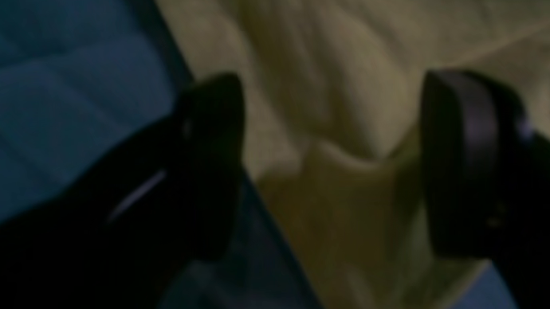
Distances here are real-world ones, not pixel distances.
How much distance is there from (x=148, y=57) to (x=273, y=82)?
0.175 ft

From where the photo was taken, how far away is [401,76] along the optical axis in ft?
0.47

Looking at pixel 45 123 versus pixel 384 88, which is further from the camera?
pixel 45 123

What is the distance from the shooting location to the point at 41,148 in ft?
0.64

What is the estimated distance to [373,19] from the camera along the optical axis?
14.5cm

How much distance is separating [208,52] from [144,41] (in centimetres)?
2.8

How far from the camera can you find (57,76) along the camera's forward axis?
18.8cm

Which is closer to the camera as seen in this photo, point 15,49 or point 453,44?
point 453,44

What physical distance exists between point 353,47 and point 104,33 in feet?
0.33

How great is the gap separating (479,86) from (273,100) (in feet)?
0.29

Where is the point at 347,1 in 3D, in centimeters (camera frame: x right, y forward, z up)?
(2.5, 14.5, 5.2)

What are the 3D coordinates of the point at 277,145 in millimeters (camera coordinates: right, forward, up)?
(2, 160, 3)

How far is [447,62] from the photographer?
0.471 ft

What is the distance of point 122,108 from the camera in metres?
0.18

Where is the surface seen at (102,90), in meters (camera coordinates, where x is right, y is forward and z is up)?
(-0.067, 0.184, 0.026)

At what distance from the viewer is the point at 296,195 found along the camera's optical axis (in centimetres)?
15.4

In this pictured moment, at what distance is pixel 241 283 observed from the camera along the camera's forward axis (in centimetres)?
18.3

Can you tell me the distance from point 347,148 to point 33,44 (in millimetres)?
133

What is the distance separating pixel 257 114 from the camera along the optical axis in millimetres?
162
